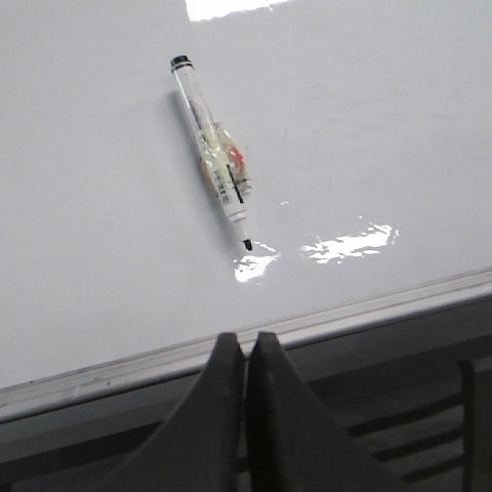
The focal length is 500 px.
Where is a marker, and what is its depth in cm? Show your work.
Pixel: (221, 161)
Edge pixels: (171, 61), (245, 210)
Size in the image = sqrt((245 - 171)^2 + (210 - 61)^2) = 166 px
Actual size ≈ 11.0 cm
Depth = focal length * actual size / size in the image = 500 * 11.0 / 166 = 33.1 cm
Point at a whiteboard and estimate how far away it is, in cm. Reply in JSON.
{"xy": [78, 248], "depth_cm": 33.9}
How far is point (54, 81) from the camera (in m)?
0.352
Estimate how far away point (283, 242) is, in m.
0.353
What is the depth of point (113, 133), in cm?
35.2
